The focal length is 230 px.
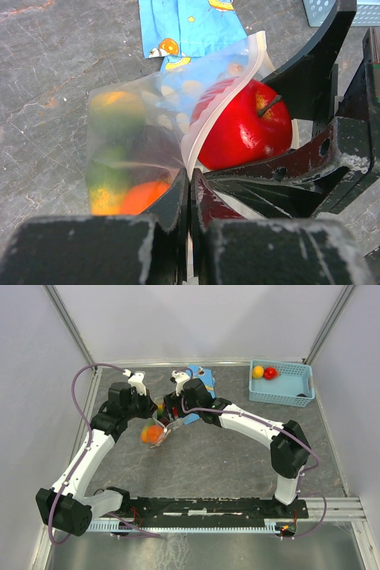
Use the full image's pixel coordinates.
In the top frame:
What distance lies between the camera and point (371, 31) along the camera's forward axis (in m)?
0.129

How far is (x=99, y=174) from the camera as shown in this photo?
1.072ft

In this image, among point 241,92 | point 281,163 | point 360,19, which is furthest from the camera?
point 360,19

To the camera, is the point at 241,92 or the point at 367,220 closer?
the point at 241,92

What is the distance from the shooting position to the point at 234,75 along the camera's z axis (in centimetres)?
17.0

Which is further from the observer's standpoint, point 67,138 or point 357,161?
point 67,138

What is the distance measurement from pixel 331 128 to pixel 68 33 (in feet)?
1.316

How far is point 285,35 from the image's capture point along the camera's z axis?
469 millimetres

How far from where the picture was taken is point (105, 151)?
33.4 cm

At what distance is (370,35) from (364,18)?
48.8 centimetres

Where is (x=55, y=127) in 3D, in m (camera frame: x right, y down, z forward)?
(-0.202, -0.022, 0.334)

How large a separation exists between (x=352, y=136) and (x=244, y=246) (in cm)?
8.0

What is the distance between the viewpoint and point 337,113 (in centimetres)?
14.0

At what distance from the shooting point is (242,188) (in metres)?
0.165

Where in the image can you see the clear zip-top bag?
(143, 119)

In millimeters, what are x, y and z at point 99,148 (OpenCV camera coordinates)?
(-138, 10, 336)

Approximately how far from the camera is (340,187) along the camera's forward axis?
0.094 m

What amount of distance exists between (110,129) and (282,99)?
0.242 meters
